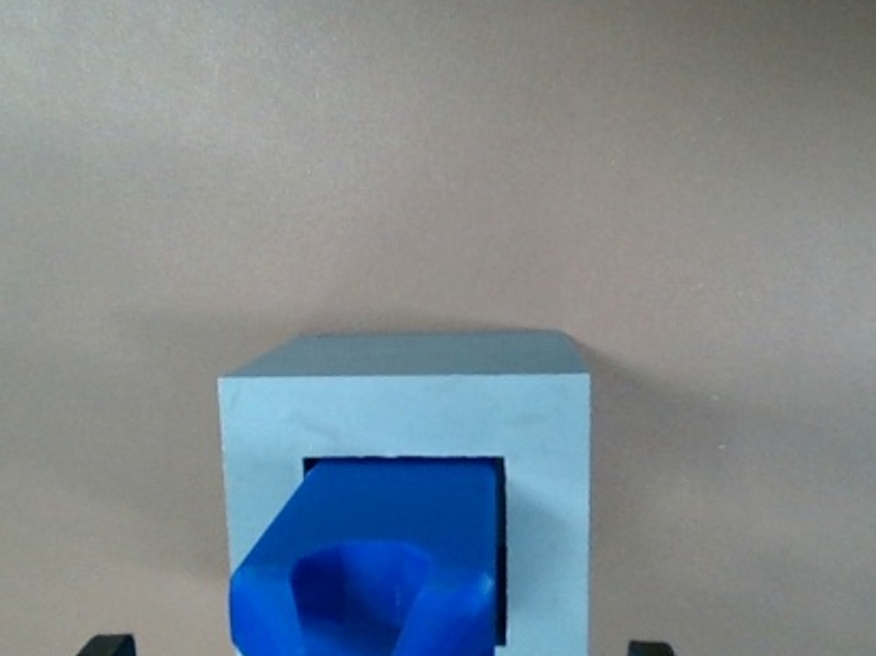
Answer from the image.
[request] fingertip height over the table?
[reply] I'd estimate 12.7 centimeters.
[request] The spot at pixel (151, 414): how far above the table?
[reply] It's 0.0 centimeters up.
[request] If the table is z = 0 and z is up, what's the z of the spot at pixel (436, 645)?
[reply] Its height is 14.4 centimeters.
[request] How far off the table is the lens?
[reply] It's 27.3 centimeters up.
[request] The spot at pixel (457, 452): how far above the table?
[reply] It's 7.8 centimeters up.
